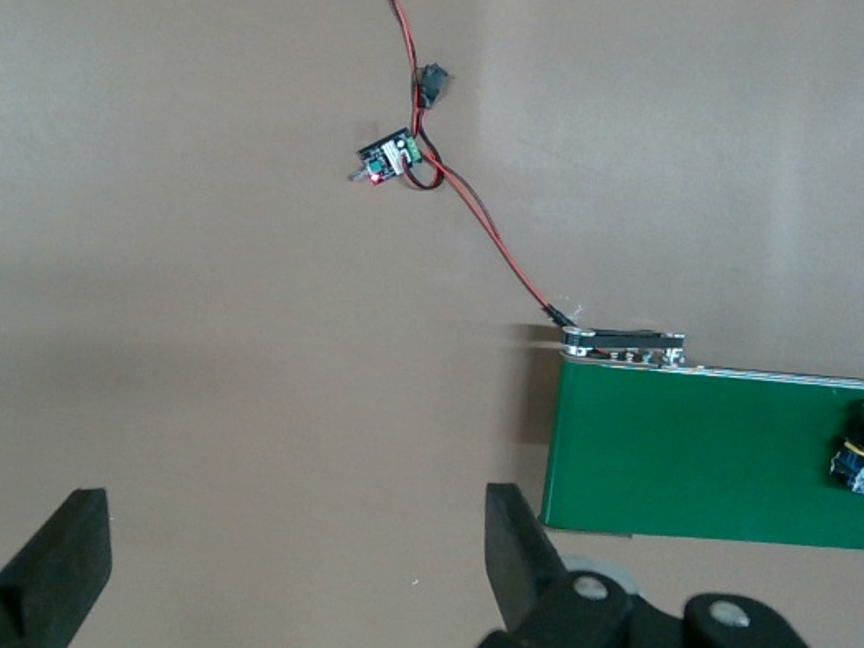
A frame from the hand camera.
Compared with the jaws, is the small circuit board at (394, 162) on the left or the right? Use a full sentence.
Horizontally, the small circuit board at (394, 162) is offset from the gripper to the right.
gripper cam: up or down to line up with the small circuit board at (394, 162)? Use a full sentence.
To point straight at the small circuit board at (394, 162), the robot's hand shifts in its camera picture up.
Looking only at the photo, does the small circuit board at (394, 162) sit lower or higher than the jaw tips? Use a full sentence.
The small circuit board at (394, 162) is higher in the photo.
